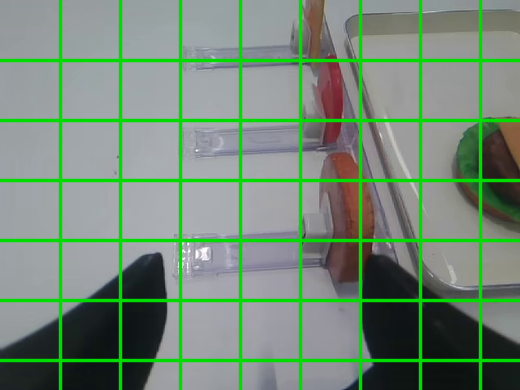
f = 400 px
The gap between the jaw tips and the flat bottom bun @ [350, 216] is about six inches.
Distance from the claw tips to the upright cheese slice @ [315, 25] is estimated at fifteen inches.
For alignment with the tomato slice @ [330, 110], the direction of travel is right.
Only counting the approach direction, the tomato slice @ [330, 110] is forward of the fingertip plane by eleven inches.
